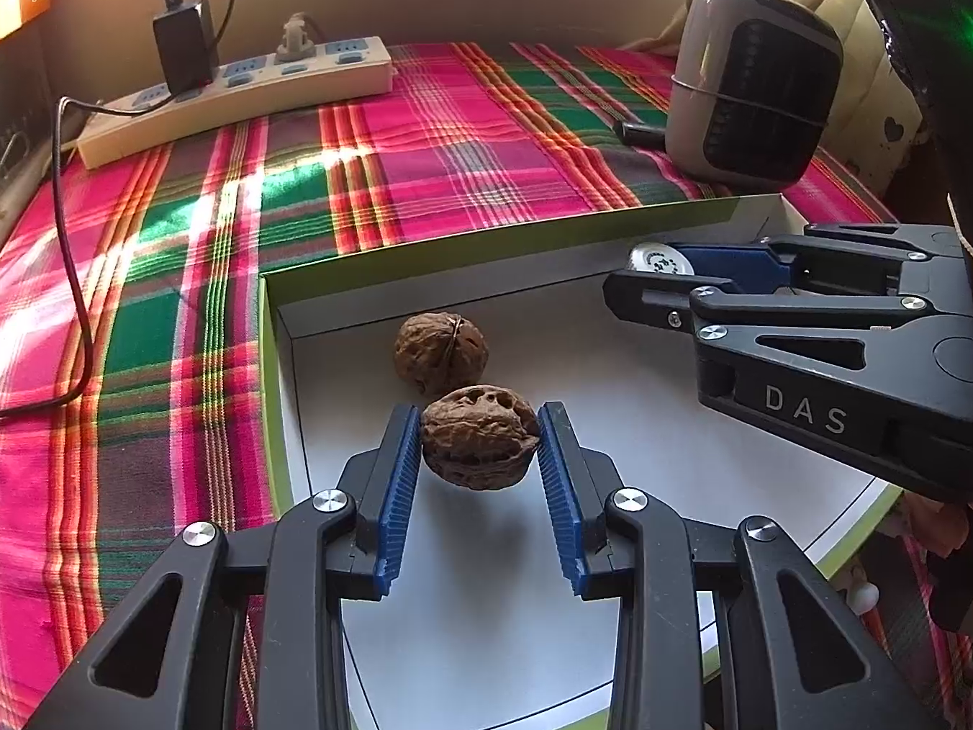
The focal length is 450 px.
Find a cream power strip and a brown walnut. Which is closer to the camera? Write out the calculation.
Cream power strip: at (355, 68), depth ≈ 27.0 cm
Brown walnut: at (478, 435), depth ≈ 10.6 cm
Compare the depths: 10.6 < 27.0
Answer: brown walnut
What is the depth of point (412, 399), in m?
0.143
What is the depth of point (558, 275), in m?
0.175
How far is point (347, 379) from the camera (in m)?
0.145
